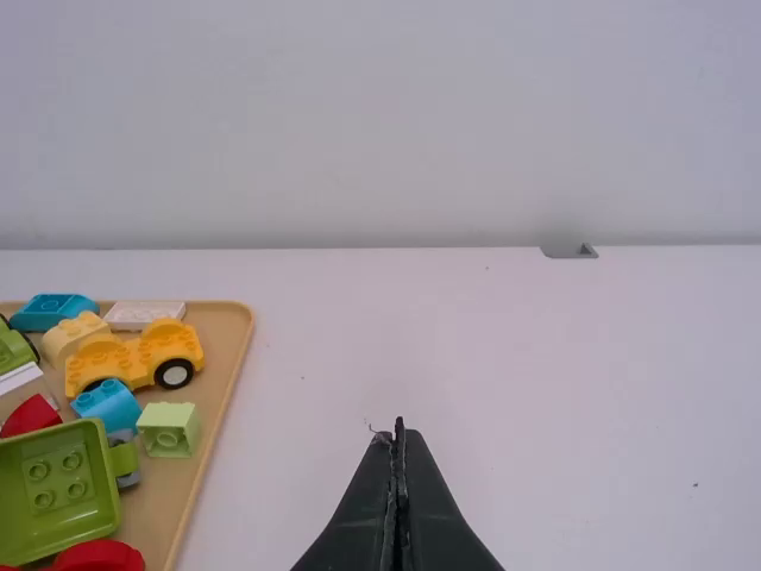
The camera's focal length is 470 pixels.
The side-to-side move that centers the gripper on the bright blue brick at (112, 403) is 7 inches left.
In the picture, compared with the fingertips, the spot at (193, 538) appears lower.
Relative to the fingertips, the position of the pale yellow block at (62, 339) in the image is higher.
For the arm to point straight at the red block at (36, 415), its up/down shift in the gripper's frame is 5 inches down.
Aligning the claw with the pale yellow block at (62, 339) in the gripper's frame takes 11 inches left and 5 inches down.
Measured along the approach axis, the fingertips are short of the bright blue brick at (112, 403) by 7 inches.
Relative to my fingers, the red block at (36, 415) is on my left.
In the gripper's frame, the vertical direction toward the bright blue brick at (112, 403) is down.
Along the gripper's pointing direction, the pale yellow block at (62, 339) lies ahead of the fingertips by 10 inches.
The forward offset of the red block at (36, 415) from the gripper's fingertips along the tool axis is 6 inches.
